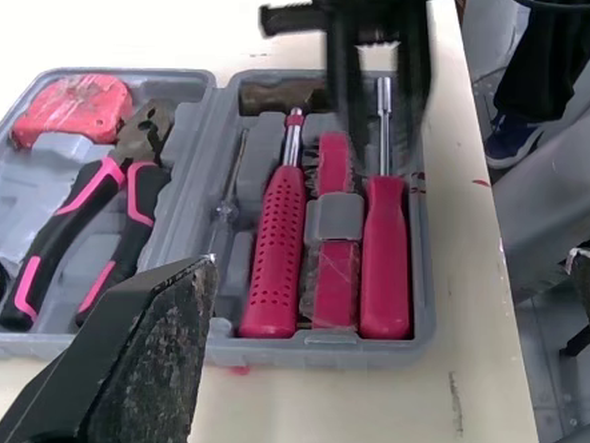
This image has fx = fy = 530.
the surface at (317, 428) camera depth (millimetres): 195
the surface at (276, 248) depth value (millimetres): 237
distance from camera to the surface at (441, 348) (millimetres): 214
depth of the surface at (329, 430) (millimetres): 194
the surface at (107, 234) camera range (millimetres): 264
